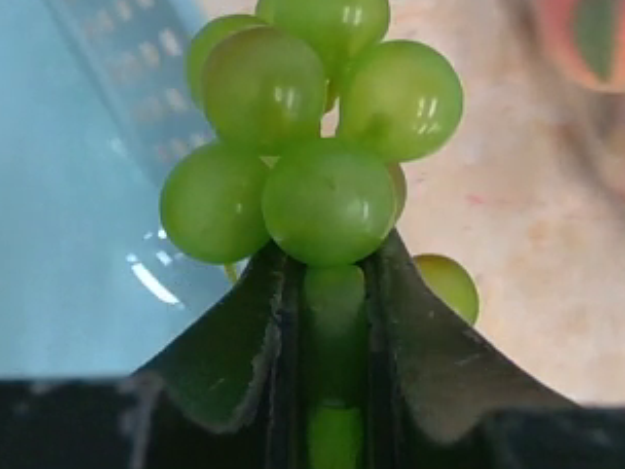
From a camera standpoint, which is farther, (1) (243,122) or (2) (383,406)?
(1) (243,122)

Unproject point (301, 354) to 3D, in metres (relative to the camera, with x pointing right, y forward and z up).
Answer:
(-0.002, 0.115, -0.016)

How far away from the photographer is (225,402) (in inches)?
2.90

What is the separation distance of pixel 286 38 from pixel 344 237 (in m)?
0.031

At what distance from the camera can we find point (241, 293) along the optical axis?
0.363ft

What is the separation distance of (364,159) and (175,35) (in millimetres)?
106

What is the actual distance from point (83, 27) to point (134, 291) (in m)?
0.089

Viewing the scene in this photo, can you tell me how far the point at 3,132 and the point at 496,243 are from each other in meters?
0.211

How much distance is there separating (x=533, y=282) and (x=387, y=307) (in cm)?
28.1

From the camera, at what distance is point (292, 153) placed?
4.70 inches

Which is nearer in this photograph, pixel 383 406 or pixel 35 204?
pixel 383 406

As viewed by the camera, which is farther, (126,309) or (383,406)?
(126,309)

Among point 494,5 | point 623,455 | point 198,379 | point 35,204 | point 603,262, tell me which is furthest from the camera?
point 603,262

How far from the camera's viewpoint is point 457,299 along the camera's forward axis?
13.4cm

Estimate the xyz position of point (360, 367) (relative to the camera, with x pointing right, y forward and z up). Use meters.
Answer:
(0.007, 0.114, -0.018)

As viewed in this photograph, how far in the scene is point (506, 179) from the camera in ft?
1.186

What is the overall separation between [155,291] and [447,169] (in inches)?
5.41

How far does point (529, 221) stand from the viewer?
0.369 metres

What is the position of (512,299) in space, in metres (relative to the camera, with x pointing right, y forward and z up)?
(0.090, 0.364, -0.029)

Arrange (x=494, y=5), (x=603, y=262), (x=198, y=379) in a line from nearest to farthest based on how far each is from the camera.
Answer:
(x=198, y=379), (x=494, y=5), (x=603, y=262)

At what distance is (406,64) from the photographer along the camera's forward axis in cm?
12.4

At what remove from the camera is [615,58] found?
321 millimetres

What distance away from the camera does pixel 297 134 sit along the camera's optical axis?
0.400 feet
